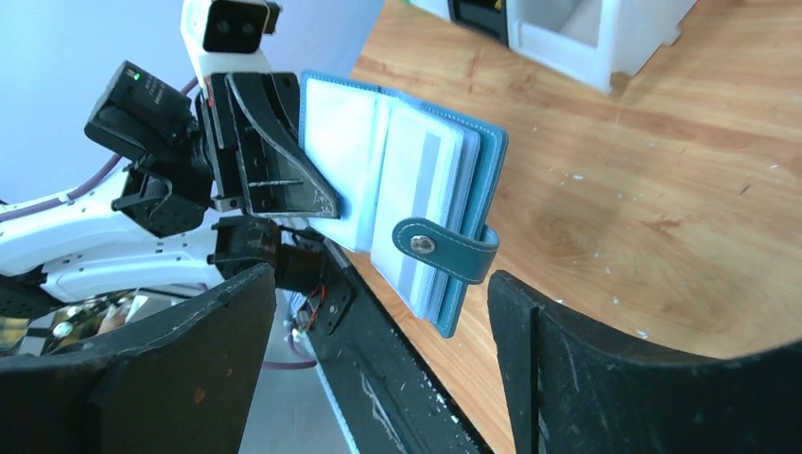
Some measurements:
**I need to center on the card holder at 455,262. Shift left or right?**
The answer is right.

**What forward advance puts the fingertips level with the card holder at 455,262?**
Still 16 millimetres.

